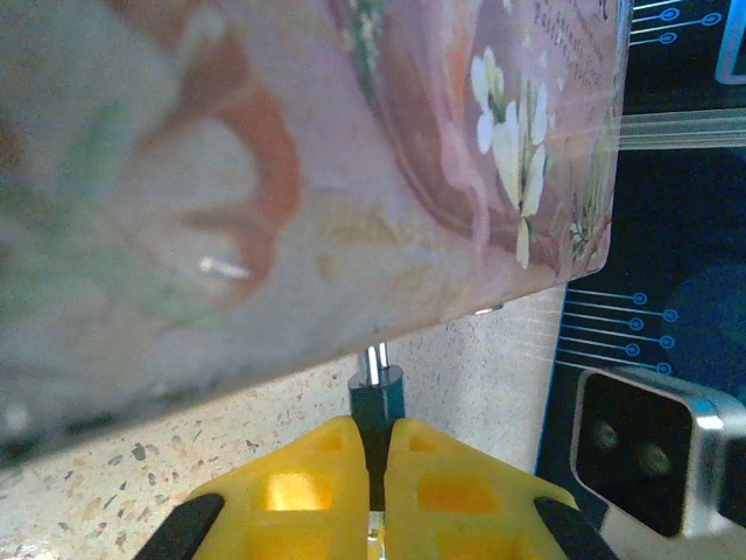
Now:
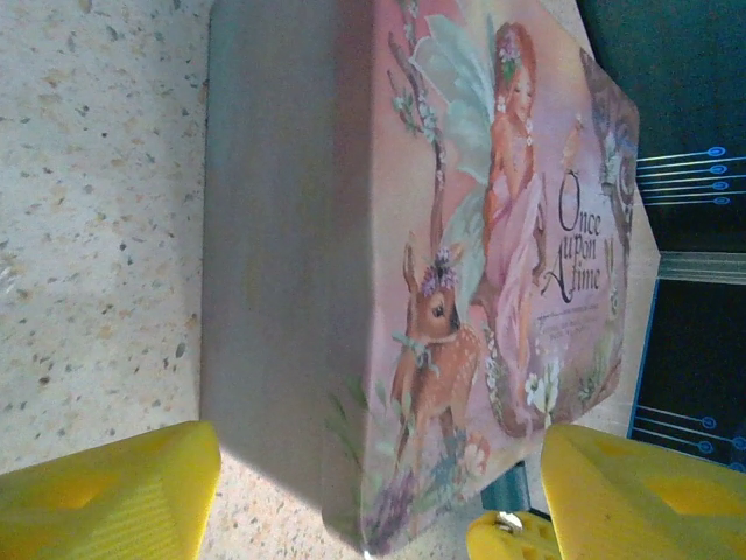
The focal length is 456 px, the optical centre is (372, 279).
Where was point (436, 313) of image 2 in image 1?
out of view
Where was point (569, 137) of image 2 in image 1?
out of view
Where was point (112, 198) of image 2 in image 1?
out of view
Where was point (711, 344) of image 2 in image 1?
[644, 216]
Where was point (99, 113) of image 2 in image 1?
out of view
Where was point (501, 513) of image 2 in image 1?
hidden
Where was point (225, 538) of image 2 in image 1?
out of view
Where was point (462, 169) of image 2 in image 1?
out of view
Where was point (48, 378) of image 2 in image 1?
out of view
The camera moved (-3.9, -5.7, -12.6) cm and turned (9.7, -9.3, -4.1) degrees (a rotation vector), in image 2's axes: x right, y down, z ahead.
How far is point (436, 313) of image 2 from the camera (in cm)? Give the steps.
Match in image 1: out of view, so can't triangulate
Estimated depth ≈ 13.2 cm
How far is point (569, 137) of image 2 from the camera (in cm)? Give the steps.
Match in image 1: out of view, so can't triangulate
Estimated depth ≈ 19.6 cm
